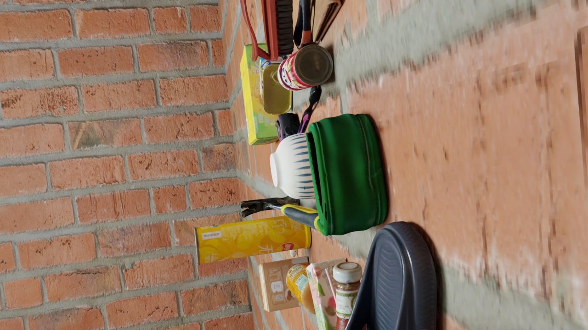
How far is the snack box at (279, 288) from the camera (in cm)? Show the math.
Edge pixels: (284, 259), (284, 309)
True span across the line of sight ≈ 10.1 cm
Span in pixels = 309 - 259 = 50 px
Focal length ≈ 420 px
Depth = focal length × true span / span in pixels = 420 × 10.1 / 50 = 84.8 cm
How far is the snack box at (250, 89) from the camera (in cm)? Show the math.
Edge pixels: (250, 44), (262, 144)
True span across the line of sight ≈ 23.5 cm
Span in pixels = √((262 - 250)² + (144 - 44)²) = 101 px
Depth = focal length × true span / span in pixels = 420 × 23.5 / 101 = 97.7 cm
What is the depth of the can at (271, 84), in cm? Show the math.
Edge pixels: (279, 57), (280, 114)
True span across the line of sight ≈ 11.3 cm
Span in pixels = √((280 - 279)² + (114 - 57)²) = 57 px
Depth = focal length × true span / span in pixels = 420 × 11.3 / 57 = 83.3 cm
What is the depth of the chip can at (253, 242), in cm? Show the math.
Edge pixels: (196, 246), (310, 230)
True span across the line of sight ≈ 21.8 cm
Span in pixels = √((310 - 196)² + (246 - 230)²) = 115 px
Depth = focal length × true span / span in pixels = 420 × 21.8 / 115 = 79.6 cm
